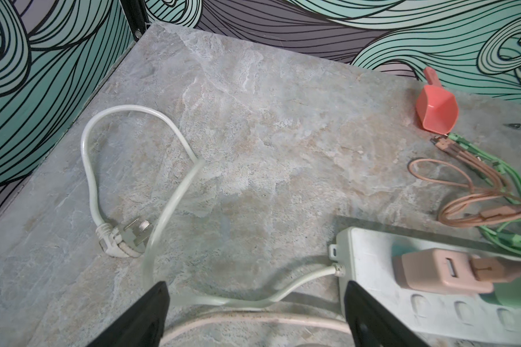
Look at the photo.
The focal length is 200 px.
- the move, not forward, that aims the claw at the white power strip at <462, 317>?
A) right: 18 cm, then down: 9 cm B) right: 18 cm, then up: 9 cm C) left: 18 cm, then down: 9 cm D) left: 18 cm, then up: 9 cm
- A
